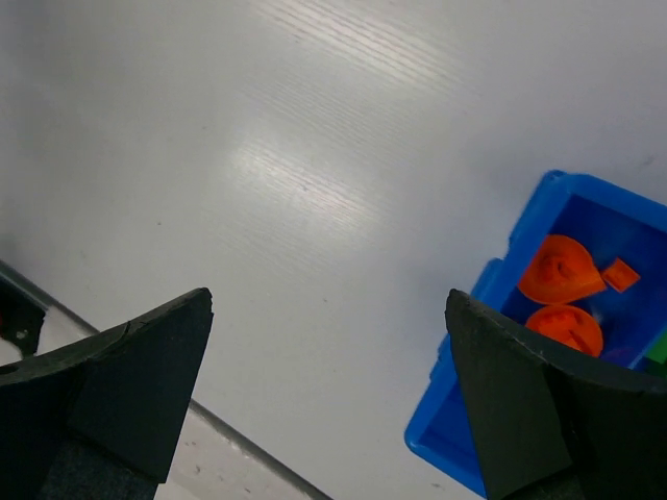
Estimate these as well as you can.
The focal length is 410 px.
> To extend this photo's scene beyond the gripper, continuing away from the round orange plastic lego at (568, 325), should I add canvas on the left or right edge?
left
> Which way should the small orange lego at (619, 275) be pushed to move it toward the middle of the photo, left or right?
left
